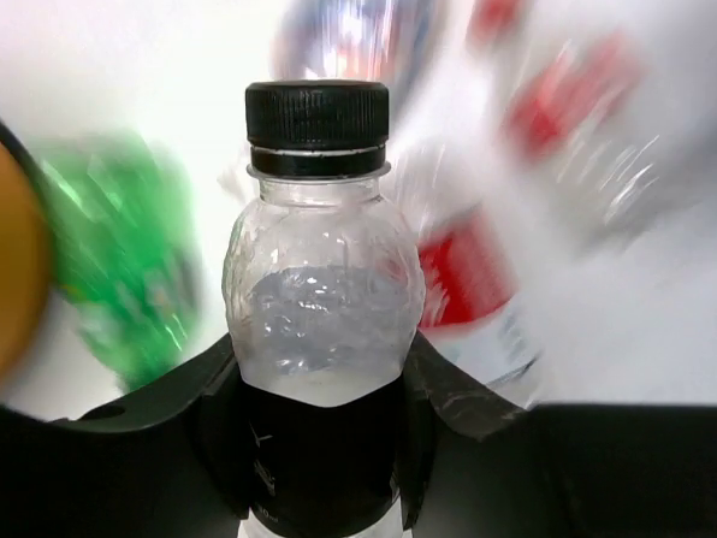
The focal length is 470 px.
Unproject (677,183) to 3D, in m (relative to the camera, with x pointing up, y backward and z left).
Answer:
(0.053, -0.294, -0.197)

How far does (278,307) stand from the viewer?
8.8 cm

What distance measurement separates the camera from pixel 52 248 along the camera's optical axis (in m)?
0.28

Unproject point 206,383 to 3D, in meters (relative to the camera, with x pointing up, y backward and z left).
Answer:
(-0.022, -0.090, 0.029)

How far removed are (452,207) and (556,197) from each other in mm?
64

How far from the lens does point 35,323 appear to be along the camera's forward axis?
289 millimetres

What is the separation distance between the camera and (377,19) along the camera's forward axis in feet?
0.90

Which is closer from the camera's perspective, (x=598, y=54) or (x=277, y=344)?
(x=277, y=344)

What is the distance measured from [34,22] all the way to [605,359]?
40.5 cm

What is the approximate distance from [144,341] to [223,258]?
2.61 inches

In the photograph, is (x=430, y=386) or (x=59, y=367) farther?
(x=59, y=367)

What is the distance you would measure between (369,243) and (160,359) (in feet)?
0.78

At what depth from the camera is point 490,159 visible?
0.29 metres

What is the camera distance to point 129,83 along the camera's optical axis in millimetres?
273

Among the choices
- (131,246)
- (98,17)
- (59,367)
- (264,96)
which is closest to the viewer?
(264,96)

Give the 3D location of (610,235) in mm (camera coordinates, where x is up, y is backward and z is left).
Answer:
(21, -298, -158)

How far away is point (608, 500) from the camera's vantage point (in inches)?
1.17

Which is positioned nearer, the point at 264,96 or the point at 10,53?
the point at 264,96

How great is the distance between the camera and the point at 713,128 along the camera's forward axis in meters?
0.29

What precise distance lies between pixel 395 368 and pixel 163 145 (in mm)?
238

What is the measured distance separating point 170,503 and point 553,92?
296 millimetres

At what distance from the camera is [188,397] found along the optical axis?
82mm

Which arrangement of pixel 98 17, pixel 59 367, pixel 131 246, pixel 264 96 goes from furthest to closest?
pixel 59 367 > pixel 98 17 > pixel 131 246 > pixel 264 96
